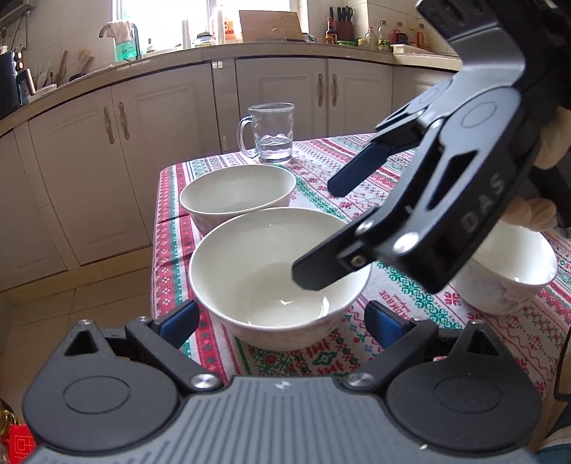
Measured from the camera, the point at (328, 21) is 1122 mm away.
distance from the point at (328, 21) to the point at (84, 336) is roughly 1695 mm
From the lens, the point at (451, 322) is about 161 mm away.
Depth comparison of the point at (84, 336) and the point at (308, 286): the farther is the point at (308, 286).
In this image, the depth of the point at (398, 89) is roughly 1017 mm.
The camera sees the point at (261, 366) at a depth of 151 mm.
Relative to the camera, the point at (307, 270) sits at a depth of 119 mm.
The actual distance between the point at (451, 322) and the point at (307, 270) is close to 130 mm.
